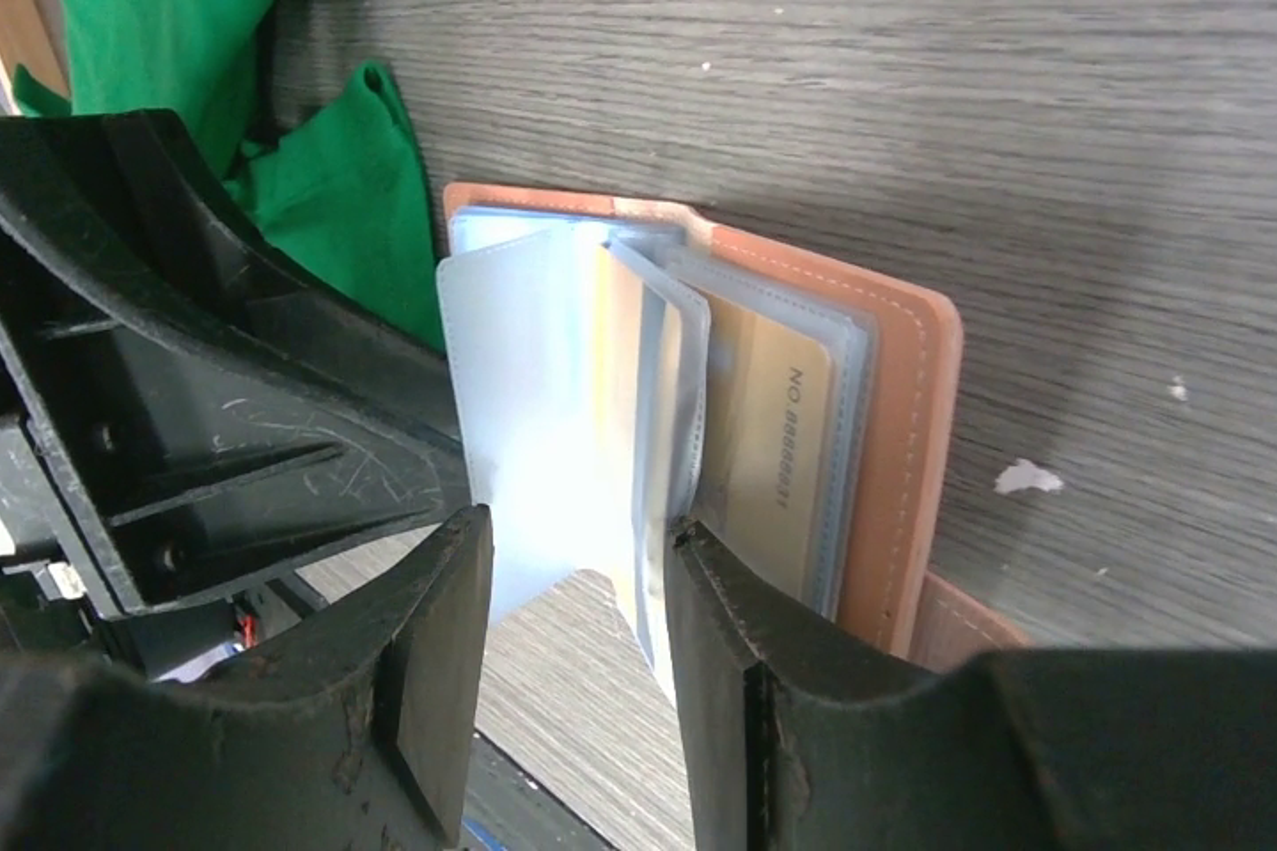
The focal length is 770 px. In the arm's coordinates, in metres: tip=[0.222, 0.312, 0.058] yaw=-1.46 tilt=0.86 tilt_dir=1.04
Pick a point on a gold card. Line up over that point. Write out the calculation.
Gold card: at (768, 390)
Going straight down, the gripper lands at: (628, 499)
Gap right in the picture ≈ 0.028 m
Gap up in the picture ≈ 0.030 m
Picture right, in the arm's axes = (cos(yaw), sin(yaw)) = (cos(-1.46), sin(-1.46)) = (0.111, -0.994)
Picture up, in the arm's axes = (-sin(yaw), cos(yaw)) = (0.994, 0.111)
Move = gap right × picture right + gap up × picture up = 0.028 × (0.111, -0.994) + 0.030 × (0.994, 0.111) = (0.033, -0.025) m
New position = tip + move = (0.222, 0.312) + (0.033, -0.025) = (0.255, 0.287) m
Distance to move = √(0.033² + (-0.025)²) = 0.041 m
Lined up already (within 0.02 m)? 0.041 ≥ 0.02, so no
